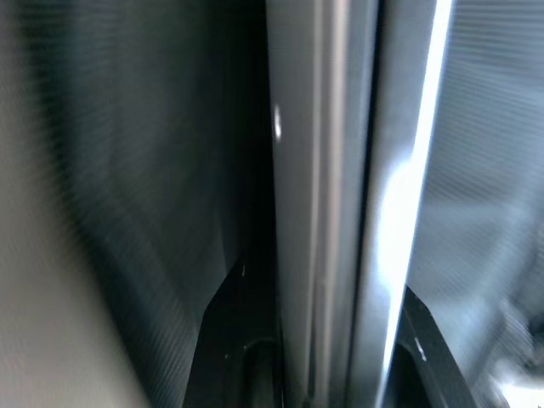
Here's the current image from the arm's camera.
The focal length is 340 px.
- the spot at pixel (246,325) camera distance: 6.1 centimeters
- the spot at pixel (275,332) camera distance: 5.9 centimeters
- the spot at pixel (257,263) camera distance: 6.9 centimeters
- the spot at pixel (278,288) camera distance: 6.2 centimeters
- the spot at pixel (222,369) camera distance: 5.6 centimeters
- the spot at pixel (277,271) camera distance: 6.2 centimeters
